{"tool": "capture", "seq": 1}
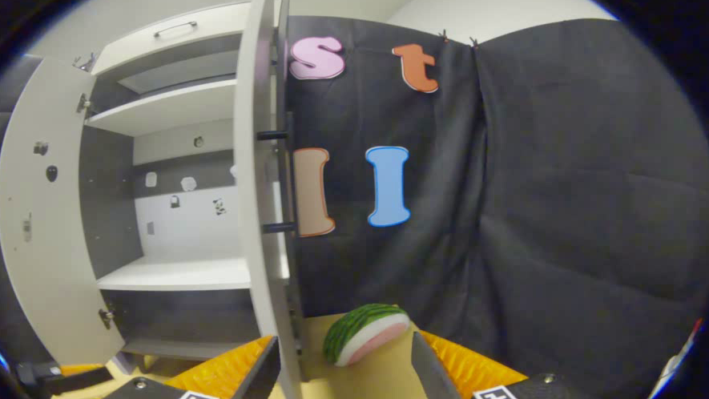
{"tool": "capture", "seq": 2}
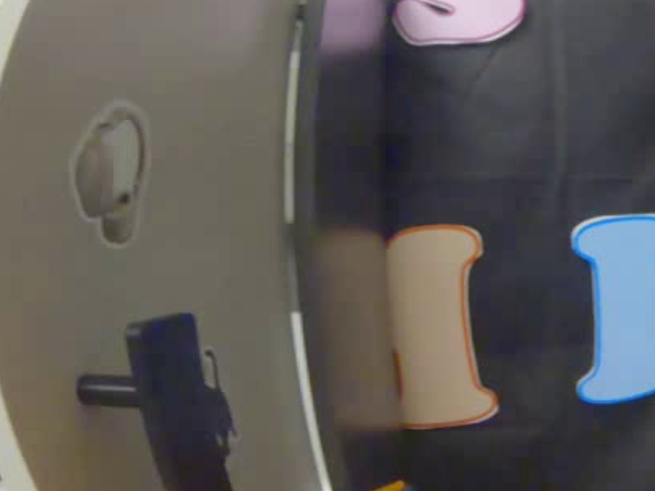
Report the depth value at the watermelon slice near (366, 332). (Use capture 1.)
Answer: 0.666 meters.
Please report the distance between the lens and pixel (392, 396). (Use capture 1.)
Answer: 0.512 meters.
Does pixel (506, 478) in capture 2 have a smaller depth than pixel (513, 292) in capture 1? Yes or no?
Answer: Yes.
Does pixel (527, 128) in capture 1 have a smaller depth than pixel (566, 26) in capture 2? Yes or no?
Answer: No.
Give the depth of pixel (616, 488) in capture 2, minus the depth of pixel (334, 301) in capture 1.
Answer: -0.249 meters.
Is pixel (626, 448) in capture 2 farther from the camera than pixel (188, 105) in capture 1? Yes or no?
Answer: Yes.
